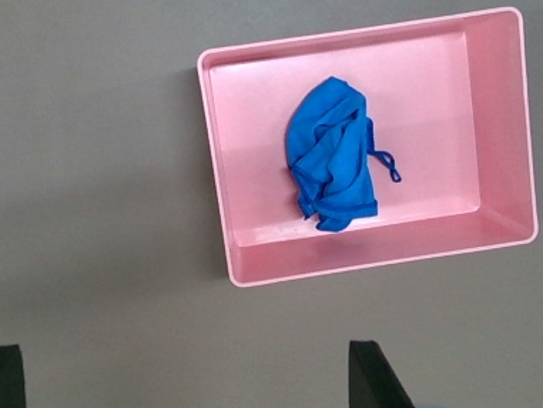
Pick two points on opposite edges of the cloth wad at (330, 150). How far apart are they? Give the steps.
Physical span ≈ 15.0 cm
Edge pixels: (306, 96), (362, 218)
Span in the image = √((362 − 306)² + (218 − 96)²) = 134 px
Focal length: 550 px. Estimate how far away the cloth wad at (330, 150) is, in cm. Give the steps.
Distance = focal length × physical span / span in the image = 550 × 15.0 / 134 = 61.6 cm
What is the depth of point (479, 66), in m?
0.612
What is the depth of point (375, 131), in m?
0.640
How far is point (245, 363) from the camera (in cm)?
67.4
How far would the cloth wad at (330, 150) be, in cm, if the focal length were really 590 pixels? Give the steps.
Distance = focal length × physical span / span in the image = 590 × 15.0 / 134 = 66.0 cm
